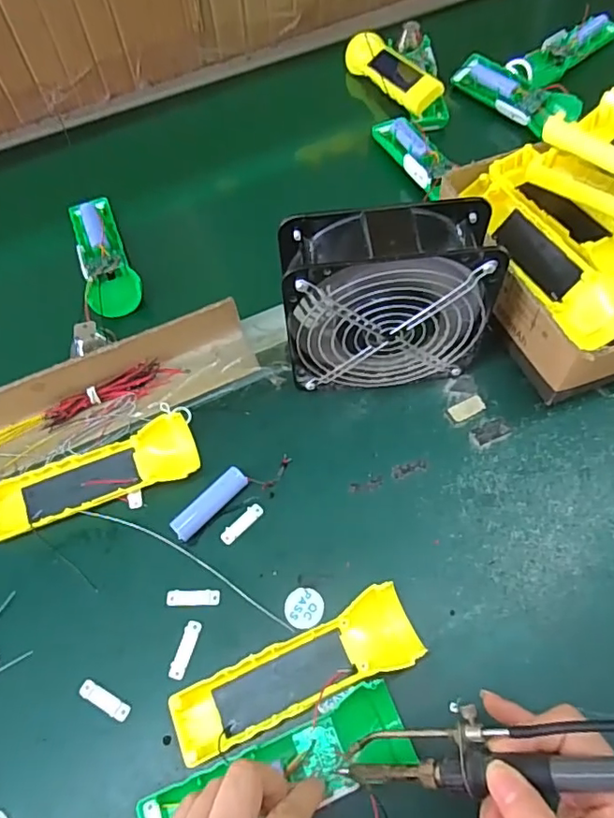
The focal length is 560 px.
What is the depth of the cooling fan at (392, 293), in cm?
42.8
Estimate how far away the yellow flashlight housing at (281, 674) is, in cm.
36.4
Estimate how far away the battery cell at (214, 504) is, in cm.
42.7
